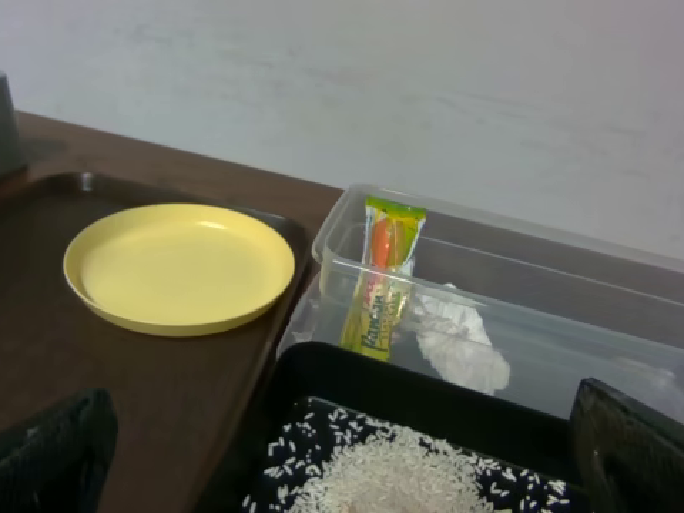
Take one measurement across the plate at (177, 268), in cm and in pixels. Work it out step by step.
Actual size: about 18.0 cm
Edges: (64, 270), (292, 270)
Size in the image = 292 - 64 = 228 px
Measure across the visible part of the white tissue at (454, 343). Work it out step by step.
Actual size: about 4.5 cm
Edges: (428, 359), (483, 327)
Size in the image = sqrt((483 - 428)^2 + (359 - 327)^2) = 64 px
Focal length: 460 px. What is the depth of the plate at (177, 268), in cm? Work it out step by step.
Depth = focal length * actual size / size in the image = 460 * 18.0 / 228 = 36.3 cm
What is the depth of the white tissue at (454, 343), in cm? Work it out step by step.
Depth = focal length * actual size / size in the image = 460 * 4.5 / 64 = 32.3 cm
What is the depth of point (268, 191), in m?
0.572
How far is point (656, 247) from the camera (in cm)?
55.7
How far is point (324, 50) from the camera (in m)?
0.544
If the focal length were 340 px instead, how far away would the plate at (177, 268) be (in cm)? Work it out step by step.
Depth = focal length * actual size / size in the image = 340 * 18.0 / 228 = 26.8 cm
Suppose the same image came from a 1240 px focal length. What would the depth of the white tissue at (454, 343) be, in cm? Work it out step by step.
Depth = focal length * actual size / size in the image = 1240 * 4.5 / 64 = 87.2 cm
